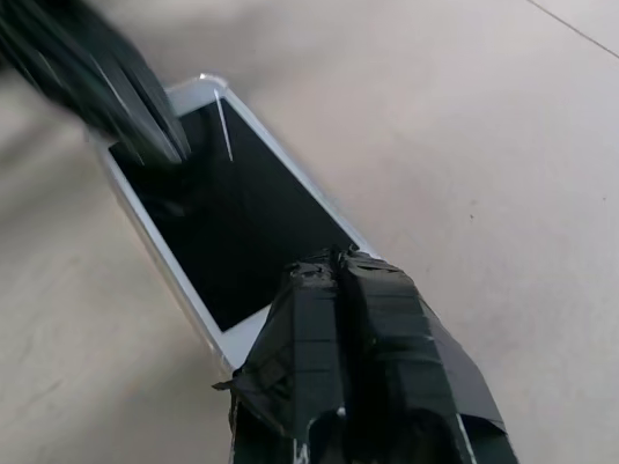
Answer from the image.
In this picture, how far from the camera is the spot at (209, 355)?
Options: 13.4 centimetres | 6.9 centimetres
13.4 centimetres
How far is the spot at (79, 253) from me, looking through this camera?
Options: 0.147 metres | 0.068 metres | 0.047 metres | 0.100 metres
0.147 metres
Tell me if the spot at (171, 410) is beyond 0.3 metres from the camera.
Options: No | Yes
No
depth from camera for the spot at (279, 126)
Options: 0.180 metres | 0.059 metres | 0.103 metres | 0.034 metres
0.180 metres
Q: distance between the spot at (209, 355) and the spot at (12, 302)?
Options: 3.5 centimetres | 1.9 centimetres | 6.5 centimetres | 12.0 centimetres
6.5 centimetres
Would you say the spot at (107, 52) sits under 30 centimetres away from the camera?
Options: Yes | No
Yes
